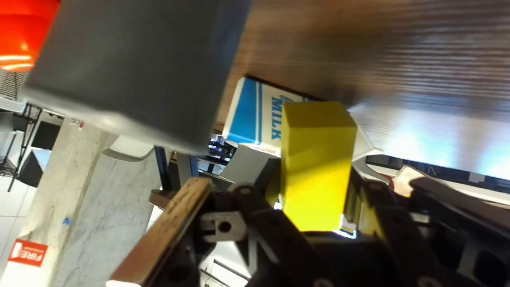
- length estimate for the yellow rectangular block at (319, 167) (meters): 0.068
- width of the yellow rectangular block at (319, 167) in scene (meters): 0.033
